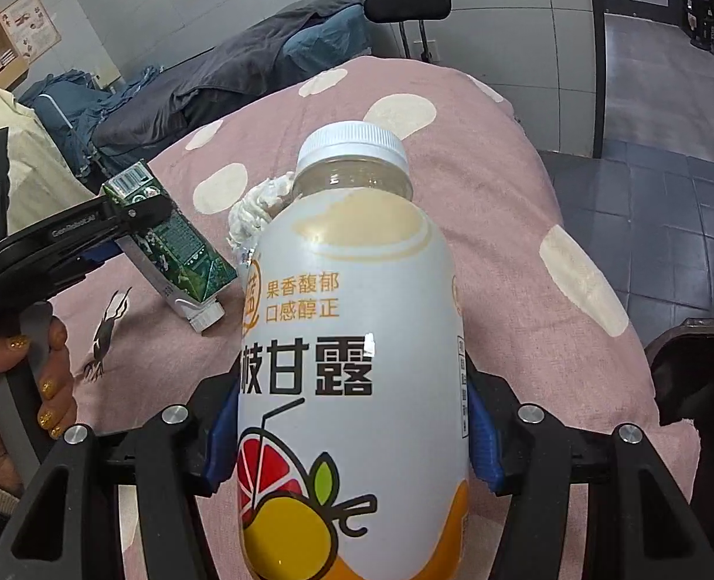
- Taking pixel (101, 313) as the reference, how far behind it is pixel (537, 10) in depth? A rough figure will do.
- 44 cm
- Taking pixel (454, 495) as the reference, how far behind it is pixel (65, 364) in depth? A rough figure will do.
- 9 cm
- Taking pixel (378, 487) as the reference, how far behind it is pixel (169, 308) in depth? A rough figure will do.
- 21 cm
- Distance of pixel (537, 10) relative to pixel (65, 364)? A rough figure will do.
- 131 cm
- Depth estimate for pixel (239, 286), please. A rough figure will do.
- 27 cm
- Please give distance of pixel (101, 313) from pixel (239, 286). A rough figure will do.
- 19 cm
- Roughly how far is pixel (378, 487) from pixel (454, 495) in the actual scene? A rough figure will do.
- 2 cm
